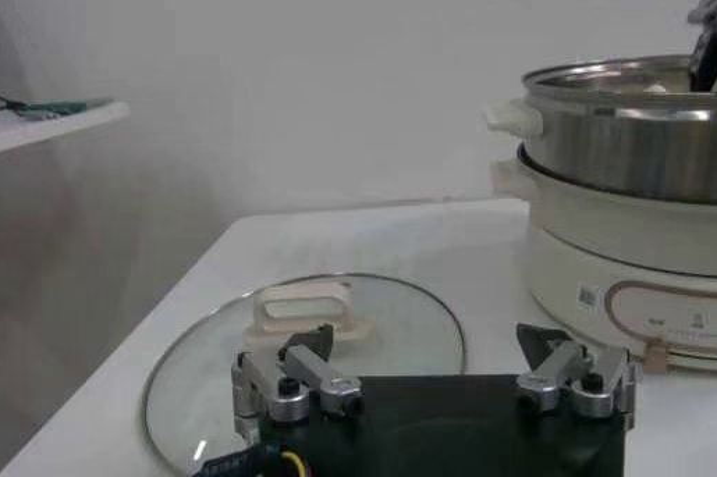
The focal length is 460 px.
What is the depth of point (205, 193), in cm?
76.8
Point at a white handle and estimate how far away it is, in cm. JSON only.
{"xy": [511, 117], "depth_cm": 39.5}
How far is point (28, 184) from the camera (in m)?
0.762
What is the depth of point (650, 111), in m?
0.299
